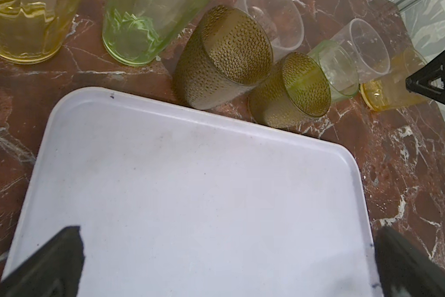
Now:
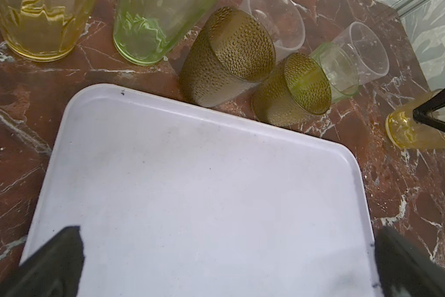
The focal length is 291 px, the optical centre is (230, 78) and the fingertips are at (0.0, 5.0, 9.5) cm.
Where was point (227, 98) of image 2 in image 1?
[222, 101]
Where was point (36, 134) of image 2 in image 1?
[19, 142]
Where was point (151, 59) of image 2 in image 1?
[143, 60]
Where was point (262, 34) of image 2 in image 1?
[259, 34]
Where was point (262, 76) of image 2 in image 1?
[258, 78]
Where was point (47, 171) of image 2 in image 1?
[31, 182]
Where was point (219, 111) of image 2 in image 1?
[214, 113]
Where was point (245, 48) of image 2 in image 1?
[241, 47]
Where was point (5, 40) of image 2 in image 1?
out of view
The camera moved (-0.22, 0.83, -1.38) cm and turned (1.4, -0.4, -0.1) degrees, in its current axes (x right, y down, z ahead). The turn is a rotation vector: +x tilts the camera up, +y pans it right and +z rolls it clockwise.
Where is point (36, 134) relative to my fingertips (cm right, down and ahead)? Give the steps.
In image 1: (19, 142)
Lens distortion: small
Corrected for the turn = (19, 142) rotated by (-1.4, 0.4, 0.1) degrees = (21, 149)
Parallax in x = 21 − 36 = -15 px
Pixels from centre = 21 − 230 = -209 px
Depth = (focal length × move right − pixels from centre × move ahead) ÷ parallax = (291 × (-0.22) − (-209) × (-1.38)) ÷ (-15) = (-64.02 − 288.42) ÷ (-15) = -352.44 ÷ (-15) = 23.5 cm
Right of the camera ≈ -15.7 cm
Down from the camera ≈ 4.3 cm
From the fingertips = (right, down, depth) − fingertips = (-15.7, 4.3, 23.5) − (0.0, 5.0, 9.5) = (-15.7, -0.7, 14.0) cm
If I closed now, would that point be between the fingertips? no
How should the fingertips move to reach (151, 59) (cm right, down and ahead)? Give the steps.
In image 1: (143, 60)
Lens distortion: small
Corrected for the turn = (143, 60) rotated by (-1.4, 0.4, 0.1) degrees = (145, 67)
Parallax in y = 67 − 59 = 8 px, too small to triangulate
Depth by eye ≈ 31.0 cm
Right of the camera ≈ -8.4 cm
Down from the camera ≈ -1.8 cm
From the fingertips = (right, down, depth) − fingertips = (-8.4, -1.8, 31.0) − (0.0, 5.0, 9.5) = (-8.4, -6.8, 21.5) cm
If I closed now, would that point be between the fingertips? no
